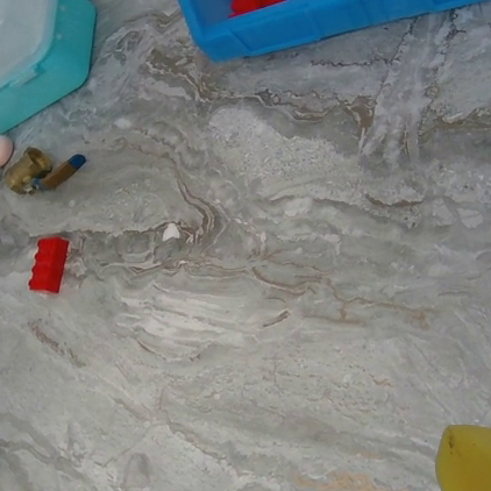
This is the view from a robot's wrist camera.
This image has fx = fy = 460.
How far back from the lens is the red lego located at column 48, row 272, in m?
0.513 metres

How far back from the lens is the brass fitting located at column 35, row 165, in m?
0.583 metres

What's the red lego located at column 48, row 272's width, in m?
0.035 metres

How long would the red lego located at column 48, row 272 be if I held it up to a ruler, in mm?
63 millimetres

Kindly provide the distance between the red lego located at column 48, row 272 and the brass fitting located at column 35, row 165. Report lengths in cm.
16.1 centimetres

